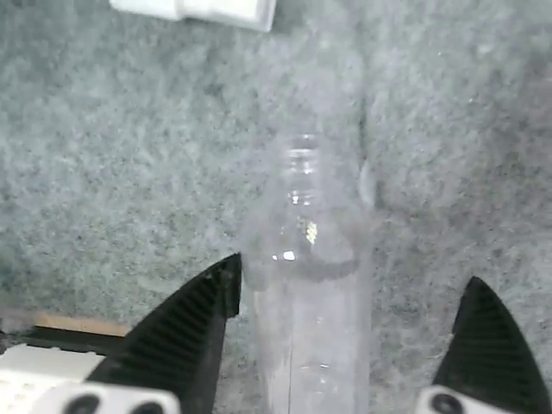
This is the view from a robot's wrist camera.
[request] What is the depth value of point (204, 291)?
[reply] About 11.2 centimetres
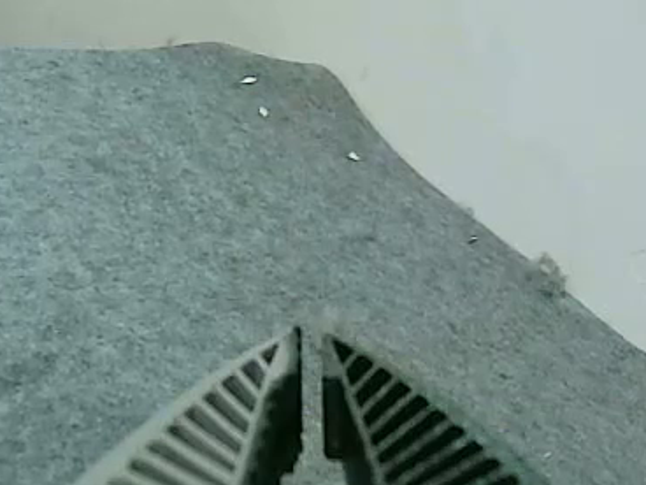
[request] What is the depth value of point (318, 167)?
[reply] About 42.4 centimetres
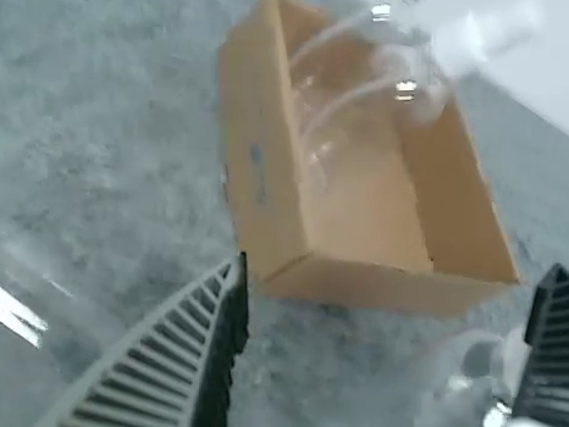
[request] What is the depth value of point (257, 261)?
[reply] About 28.8 centimetres
